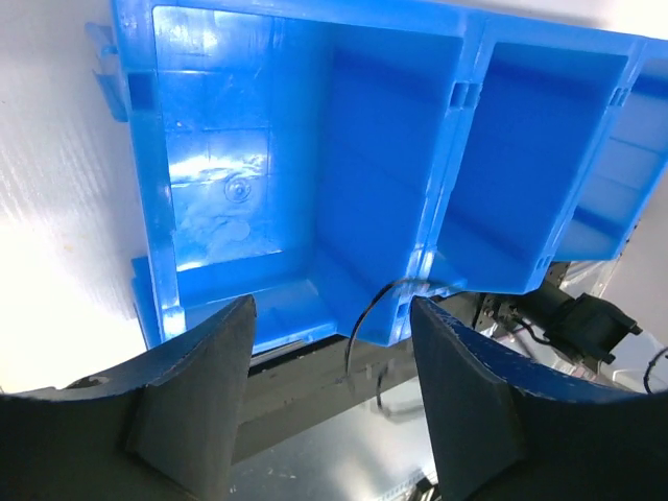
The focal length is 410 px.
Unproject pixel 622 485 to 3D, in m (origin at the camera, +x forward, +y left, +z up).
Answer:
(0.046, -0.032, -0.026)

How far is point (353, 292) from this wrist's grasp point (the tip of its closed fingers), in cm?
15.3

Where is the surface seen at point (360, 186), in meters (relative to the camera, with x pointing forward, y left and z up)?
(0.268, -0.015, 0.046)

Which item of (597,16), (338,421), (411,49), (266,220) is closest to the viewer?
(411,49)

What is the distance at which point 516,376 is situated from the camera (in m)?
0.08

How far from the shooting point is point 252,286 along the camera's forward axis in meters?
0.33

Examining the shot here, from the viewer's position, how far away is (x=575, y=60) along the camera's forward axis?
281 mm

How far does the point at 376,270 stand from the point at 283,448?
31.9cm

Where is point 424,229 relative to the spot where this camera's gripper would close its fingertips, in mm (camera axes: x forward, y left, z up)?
(86, -52, 33)

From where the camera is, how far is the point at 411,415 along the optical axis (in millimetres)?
638

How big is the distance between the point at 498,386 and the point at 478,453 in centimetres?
1.9

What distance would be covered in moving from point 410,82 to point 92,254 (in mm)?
215

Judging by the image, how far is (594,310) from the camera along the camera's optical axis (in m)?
0.51

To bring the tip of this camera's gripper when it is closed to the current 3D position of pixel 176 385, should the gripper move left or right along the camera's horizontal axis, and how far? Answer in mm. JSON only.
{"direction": "left", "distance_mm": 29}

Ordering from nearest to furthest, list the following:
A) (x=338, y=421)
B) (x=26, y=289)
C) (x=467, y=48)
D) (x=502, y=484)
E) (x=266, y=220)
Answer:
(x=502, y=484) < (x=467, y=48) < (x=26, y=289) < (x=266, y=220) < (x=338, y=421)

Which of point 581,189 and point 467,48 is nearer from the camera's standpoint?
point 467,48

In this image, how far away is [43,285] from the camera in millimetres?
248

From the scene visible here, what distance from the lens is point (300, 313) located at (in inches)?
12.86

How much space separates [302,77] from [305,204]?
0.09m

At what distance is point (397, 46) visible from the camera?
0.704 ft

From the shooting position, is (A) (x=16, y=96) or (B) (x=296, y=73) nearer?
(A) (x=16, y=96)

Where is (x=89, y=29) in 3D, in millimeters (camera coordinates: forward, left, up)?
(197, 121, 111)

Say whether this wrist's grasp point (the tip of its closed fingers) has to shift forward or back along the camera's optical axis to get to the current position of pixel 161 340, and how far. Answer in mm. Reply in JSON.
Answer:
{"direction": "forward", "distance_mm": 33}

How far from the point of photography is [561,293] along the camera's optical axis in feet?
1.83

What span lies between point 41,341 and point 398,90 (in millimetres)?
275

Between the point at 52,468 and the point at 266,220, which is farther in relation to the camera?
the point at 266,220

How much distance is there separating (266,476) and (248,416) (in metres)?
0.13
